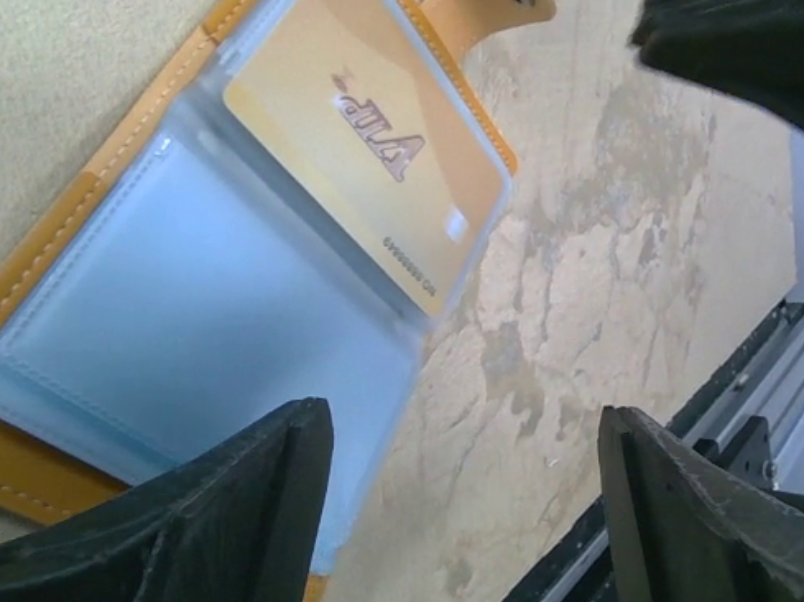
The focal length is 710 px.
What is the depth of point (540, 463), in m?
0.275
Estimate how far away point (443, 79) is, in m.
0.208
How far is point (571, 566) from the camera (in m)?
0.298
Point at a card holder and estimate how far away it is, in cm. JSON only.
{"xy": [196, 231], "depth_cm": 15.1}
